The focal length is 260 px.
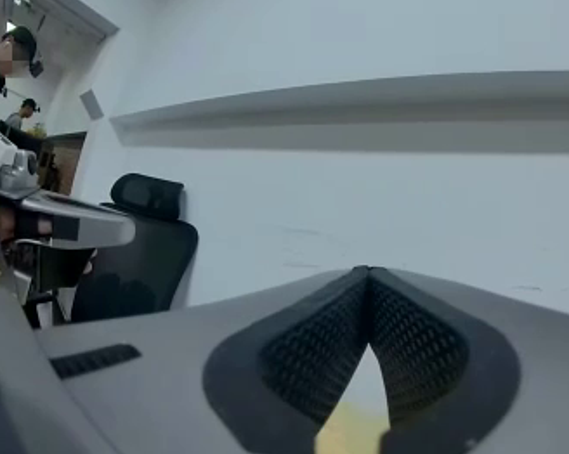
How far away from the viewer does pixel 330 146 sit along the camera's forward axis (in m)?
0.773

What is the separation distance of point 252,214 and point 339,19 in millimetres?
709

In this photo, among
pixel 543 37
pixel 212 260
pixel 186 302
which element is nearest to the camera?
pixel 543 37

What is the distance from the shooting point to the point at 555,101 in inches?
14.25

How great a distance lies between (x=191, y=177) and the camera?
119.5cm

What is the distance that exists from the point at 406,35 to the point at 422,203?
1.484ft

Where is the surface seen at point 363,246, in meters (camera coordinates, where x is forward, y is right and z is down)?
(0.709, 0.210, 0.060)

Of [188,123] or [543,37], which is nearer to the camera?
[543,37]

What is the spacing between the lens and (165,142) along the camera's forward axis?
137.8cm

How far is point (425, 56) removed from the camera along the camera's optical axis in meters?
0.460

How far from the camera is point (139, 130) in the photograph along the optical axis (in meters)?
1.619

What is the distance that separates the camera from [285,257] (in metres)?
0.866

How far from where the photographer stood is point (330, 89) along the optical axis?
0.644 m

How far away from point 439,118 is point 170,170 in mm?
1227

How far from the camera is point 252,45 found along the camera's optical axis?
0.839 m

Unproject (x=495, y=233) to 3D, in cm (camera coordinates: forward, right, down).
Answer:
(49.9, 48.3, 4.6)

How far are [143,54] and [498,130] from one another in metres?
2.096

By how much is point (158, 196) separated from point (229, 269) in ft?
1.497

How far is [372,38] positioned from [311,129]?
13.78 inches

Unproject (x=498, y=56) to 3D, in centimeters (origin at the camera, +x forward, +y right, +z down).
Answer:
(35.4, 45.5, -35.5)

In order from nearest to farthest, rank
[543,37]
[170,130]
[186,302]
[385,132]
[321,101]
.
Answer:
[543,37]
[385,132]
[321,101]
[186,302]
[170,130]

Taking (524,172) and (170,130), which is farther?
(170,130)
